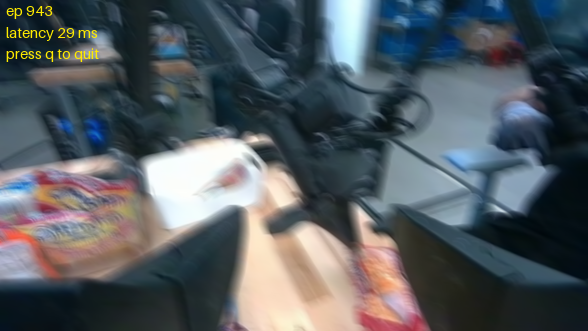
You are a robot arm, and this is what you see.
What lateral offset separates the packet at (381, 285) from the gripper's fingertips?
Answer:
right 9.4 cm
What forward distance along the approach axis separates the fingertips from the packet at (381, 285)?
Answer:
19.5 cm
